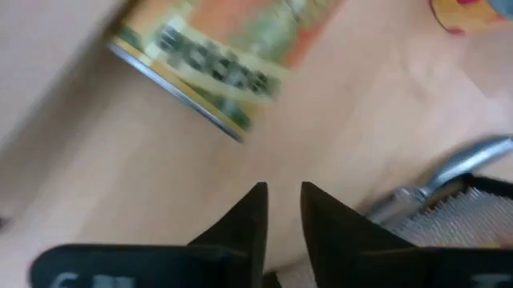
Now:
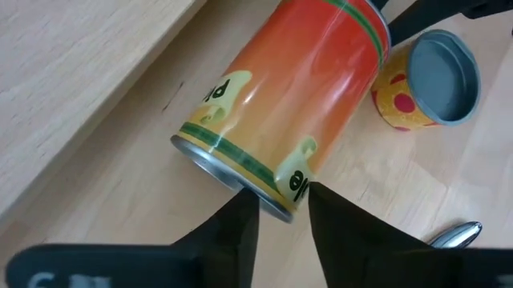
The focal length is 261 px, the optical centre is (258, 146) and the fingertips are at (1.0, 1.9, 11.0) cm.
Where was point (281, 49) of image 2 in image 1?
out of view
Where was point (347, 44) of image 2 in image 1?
out of view
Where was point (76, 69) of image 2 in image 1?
out of view
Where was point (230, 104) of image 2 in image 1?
out of view
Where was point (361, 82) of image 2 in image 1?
out of view
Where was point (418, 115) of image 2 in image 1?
[480, 8]
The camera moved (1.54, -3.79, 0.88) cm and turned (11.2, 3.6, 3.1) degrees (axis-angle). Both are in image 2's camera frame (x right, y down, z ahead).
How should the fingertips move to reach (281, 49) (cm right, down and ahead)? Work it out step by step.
Match in image 1: out of view, so can't triangulate
Depth by eye ≈ 10.3 cm
Right of the camera = (x − centre x) × depth / focal length = (281 − 258) × 10.3 / 261 = 0.9 cm
Down from the camera = (y − centre y) × depth / focal length = (49 − 146) × 10.3 / 261 = -3.8 cm
From the fingertips = (right, down, depth) − fingertips = (0.9, -3.8, 10.3) − (1.0, 1.9, 11.0) = (-0.1, -5.7, -0.7) cm
Between the fingers? no
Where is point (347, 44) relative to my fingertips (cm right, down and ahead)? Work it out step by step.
Match in image 1: out of view, so can't triangulate
Depth by eye ≈ 10.8 cm
Right of the camera = (x − centre x) × depth / focal length = (347 − 258) × 10.8 / 261 = 3.7 cm
Down from the camera = (y − centre y) × depth / focal length = (44 − 146) × 10.8 / 261 = -4.2 cm
From the fingertips = (right, down, depth) − fingertips = (3.7, -4.2, 10.8) − (1.0, 1.9, 11.0) = (2.7, -6.1, -0.2) cm
Between the fingers? no
